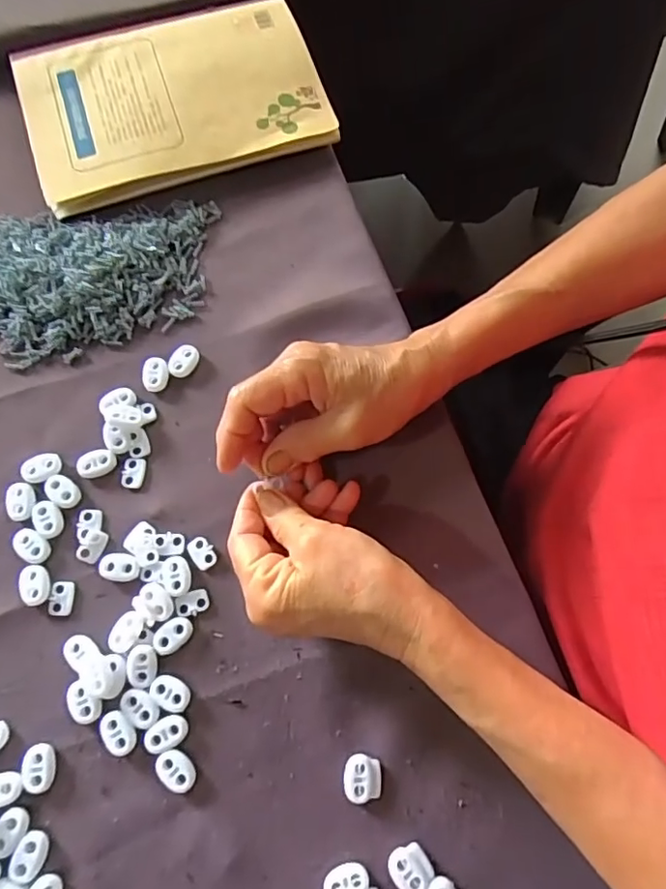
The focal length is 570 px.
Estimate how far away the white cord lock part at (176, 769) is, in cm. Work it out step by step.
Opposite edges: (176, 748), (176, 794)
Actual size ≈ 2.4 cm
Apparent size = 794 − 748 = 46 px
Distance from the camera = focal length × actual size / apparent size = 570 × 2.4 / 46 = 29.7 cm
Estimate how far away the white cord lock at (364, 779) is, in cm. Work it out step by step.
Opposite edges: (361, 752), (361, 806)
Actual size ≈ 2.8 cm
Apparent size = 806 − 752 = 54 px
Distance from the camera = focal length × actual size / apparent size = 570 × 2.8 / 54 = 29.6 cm
